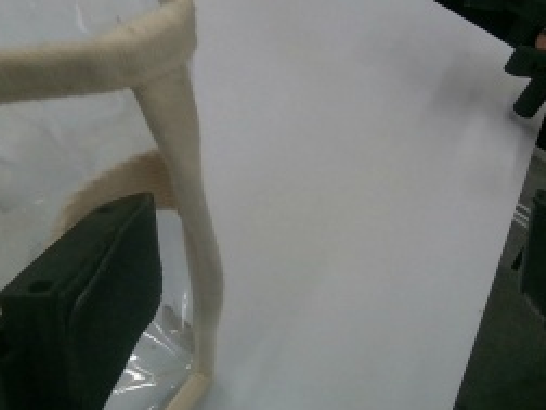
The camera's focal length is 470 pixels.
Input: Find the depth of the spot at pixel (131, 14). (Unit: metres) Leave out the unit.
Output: 0.42
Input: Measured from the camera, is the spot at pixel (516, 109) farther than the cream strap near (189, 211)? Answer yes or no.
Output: Yes
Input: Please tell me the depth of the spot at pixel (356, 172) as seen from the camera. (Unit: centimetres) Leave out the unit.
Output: 38
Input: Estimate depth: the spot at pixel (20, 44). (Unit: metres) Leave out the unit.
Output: 0.36
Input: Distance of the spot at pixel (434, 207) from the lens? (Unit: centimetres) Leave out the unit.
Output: 38
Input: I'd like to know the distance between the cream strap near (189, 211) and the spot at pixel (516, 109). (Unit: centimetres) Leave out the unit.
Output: 47
